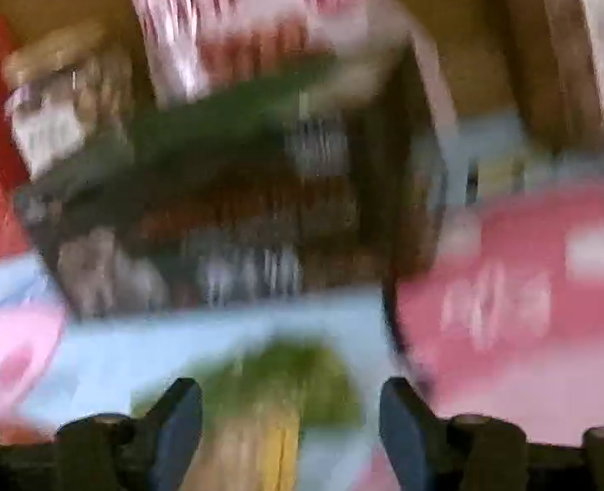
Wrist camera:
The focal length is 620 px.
Q1. How far does the camera sit from the point at (395, 147) in inches? Digits only.
A1. 9.5

Q2. How far does the camera sit from the point at (242, 51) in inches? Digits only.
A2. 15.2

Q3. How far does the camera sit from the point at (43, 11) in inches? Digits only.
A3. 19.4

Q4. How far does the camera sit from the point at (223, 118) in inches? Digits only.
A4. 10.8

